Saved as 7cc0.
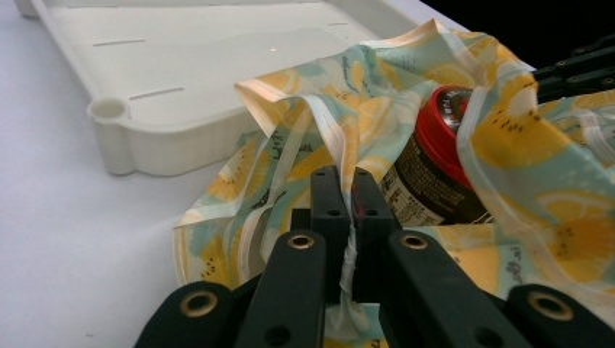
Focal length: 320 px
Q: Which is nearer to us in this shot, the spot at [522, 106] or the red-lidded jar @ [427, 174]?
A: The spot at [522, 106]
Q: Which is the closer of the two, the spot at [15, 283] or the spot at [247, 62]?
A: The spot at [15, 283]
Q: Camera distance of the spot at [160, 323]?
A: 5.1 centimeters
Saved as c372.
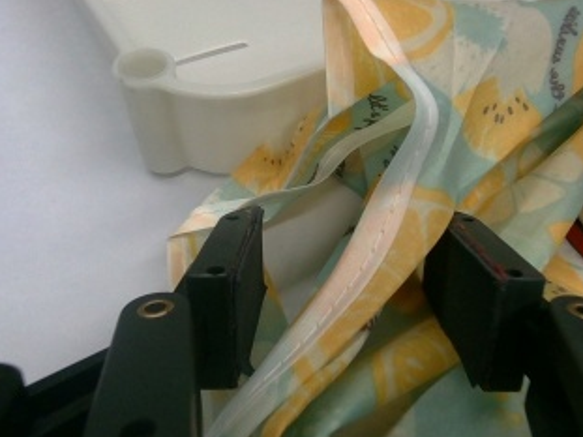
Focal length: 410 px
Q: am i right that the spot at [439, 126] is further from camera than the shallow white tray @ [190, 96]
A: No
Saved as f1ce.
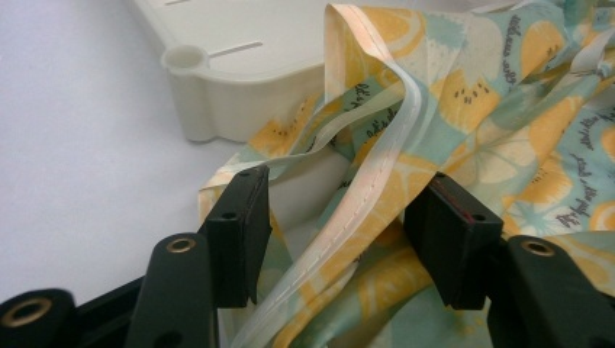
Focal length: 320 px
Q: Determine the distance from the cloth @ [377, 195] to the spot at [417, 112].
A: 2.5 centimeters
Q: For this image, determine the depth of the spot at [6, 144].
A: 12.6 centimeters
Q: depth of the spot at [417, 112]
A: 8.4 centimeters
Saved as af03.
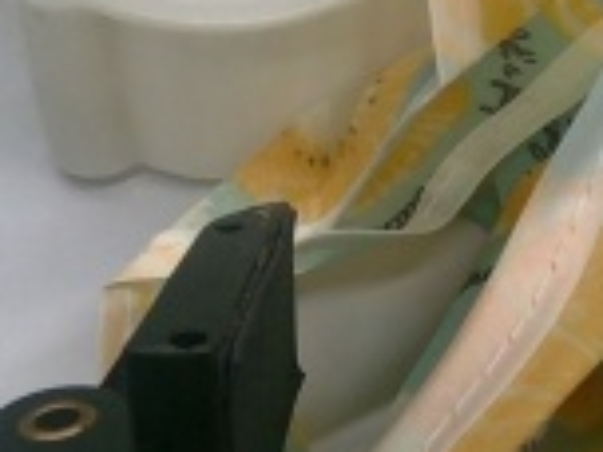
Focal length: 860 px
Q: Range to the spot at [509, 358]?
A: 7.8 centimeters
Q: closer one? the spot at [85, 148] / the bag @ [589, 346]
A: The bag @ [589, 346]
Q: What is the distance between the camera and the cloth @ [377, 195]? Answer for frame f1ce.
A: 8.0 centimeters
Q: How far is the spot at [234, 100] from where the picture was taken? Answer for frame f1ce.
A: 11.5 centimeters
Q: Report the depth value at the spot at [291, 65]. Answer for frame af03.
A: 12.7 centimeters
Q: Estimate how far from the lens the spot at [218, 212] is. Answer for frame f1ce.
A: 7.1 centimeters
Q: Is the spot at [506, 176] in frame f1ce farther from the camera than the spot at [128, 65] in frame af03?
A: No
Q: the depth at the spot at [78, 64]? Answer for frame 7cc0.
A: 15.1 centimeters
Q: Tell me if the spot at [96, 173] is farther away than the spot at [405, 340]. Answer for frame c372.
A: Yes
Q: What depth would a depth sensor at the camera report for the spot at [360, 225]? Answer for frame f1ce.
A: 7.7 centimeters
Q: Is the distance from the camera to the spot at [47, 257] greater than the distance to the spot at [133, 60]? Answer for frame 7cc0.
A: No
